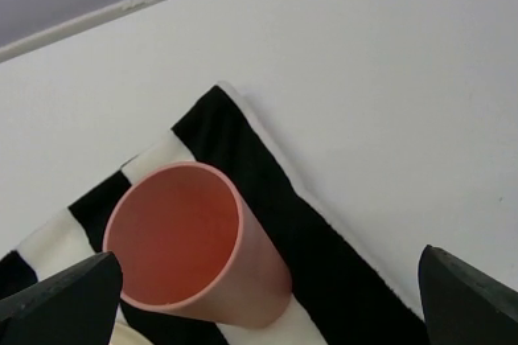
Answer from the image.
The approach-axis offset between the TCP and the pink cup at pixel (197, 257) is 12 centimeters.
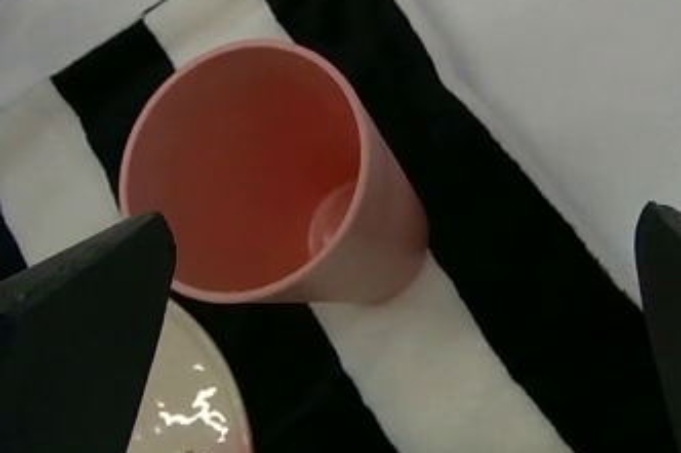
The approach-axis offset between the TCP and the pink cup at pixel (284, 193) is 12 centimeters.
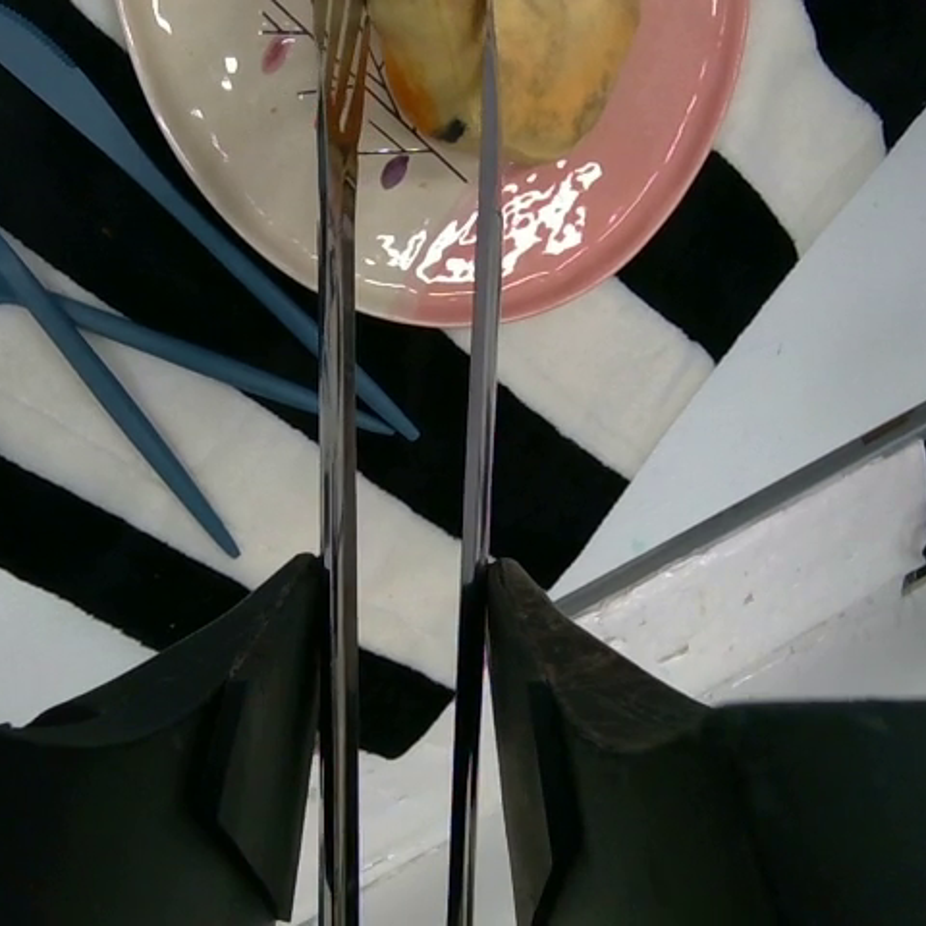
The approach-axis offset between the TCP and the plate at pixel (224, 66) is 15 centimeters.
